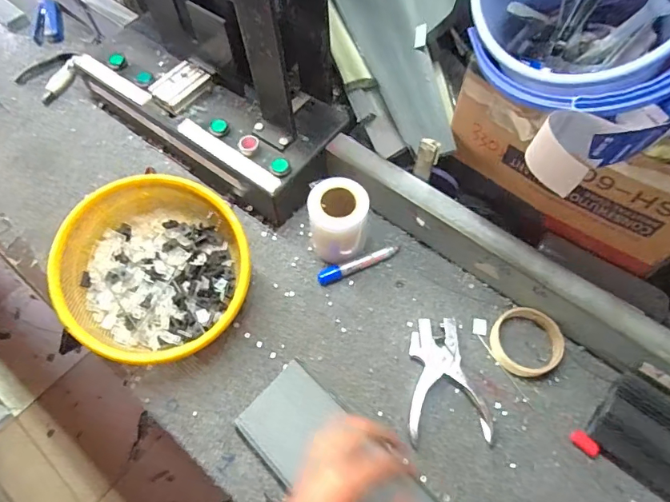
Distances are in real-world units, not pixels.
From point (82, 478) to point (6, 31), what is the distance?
1227 mm

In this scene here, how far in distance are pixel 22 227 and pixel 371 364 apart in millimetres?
573

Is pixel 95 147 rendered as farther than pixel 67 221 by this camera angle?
Yes

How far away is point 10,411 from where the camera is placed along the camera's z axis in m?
1.446

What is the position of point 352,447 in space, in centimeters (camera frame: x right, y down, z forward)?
(1.6, 18.3, 42.5)

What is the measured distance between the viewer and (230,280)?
2.033 feet

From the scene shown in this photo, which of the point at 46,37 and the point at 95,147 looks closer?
the point at 95,147

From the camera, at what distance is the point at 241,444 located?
54.7 centimetres

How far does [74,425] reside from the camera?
1.419 m

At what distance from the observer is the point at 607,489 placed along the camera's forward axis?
1.707 ft

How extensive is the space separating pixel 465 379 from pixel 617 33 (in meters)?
0.429

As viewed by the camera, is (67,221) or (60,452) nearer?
(67,221)

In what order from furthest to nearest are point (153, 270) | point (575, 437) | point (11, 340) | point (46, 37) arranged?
point (11, 340) → point (46, 37) → point (153, 270) → point (575, 437)

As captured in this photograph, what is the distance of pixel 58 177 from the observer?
73.4cm

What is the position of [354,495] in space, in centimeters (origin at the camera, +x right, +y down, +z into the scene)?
(1.7, 21.7, 40.5)

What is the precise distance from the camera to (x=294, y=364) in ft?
1.866

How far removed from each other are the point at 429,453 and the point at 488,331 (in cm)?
17.7

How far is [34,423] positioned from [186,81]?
1.299 meters

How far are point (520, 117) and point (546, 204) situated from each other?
0.133 meters

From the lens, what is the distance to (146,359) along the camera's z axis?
549mm

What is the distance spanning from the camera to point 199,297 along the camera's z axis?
1.972 feet

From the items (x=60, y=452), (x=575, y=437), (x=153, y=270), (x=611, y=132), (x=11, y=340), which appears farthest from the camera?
(x=11, y=340)

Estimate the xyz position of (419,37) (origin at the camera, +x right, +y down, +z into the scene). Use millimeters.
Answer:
(115, -291, 619)
